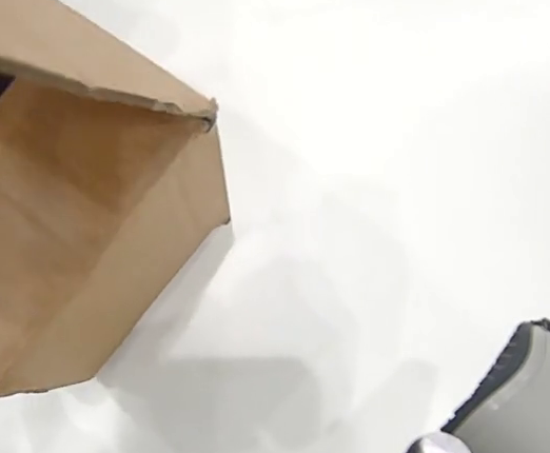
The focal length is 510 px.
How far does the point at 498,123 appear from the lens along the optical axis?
0.632 feet

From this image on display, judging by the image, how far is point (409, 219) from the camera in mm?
185

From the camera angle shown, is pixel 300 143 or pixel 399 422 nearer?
pixel 399 422

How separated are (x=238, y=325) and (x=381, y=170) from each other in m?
0.07

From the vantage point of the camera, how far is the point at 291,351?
0.569 feet

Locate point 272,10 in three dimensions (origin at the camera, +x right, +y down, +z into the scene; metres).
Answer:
(-0.003, -0.079, 0.201)

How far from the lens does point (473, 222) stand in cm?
18.5

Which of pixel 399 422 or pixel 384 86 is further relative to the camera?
pixel 384 86

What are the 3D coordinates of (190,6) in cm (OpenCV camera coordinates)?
(-3.4, -8.3, 20.1)

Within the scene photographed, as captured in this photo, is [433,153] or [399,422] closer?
[399,422]

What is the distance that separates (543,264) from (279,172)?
0.308ft

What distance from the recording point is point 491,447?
7.5cm

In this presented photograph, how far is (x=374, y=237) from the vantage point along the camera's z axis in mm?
183

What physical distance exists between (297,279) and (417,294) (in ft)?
0.13

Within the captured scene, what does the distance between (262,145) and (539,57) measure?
0.332 feet

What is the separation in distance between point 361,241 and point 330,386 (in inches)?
2.00

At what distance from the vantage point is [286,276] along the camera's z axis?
0.18 meters

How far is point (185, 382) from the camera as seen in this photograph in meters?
0.17

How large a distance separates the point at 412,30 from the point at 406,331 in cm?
10.7

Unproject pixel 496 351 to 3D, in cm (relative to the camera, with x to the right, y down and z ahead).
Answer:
(7.2, 4.2, 17.6)

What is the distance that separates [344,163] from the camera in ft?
0.62
